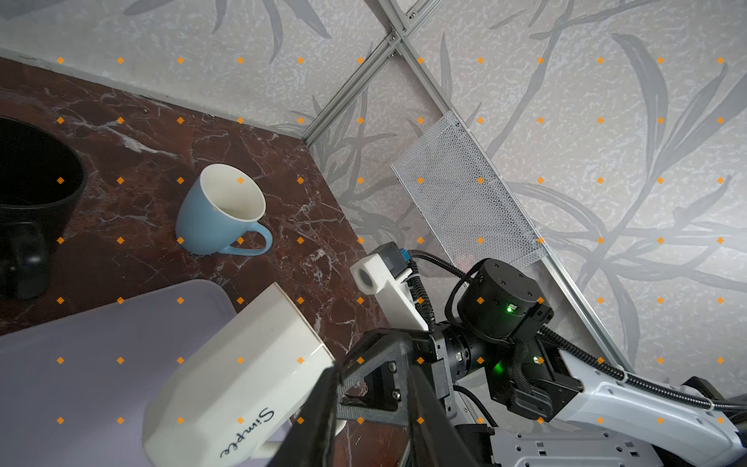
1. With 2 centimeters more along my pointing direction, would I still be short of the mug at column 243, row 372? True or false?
true
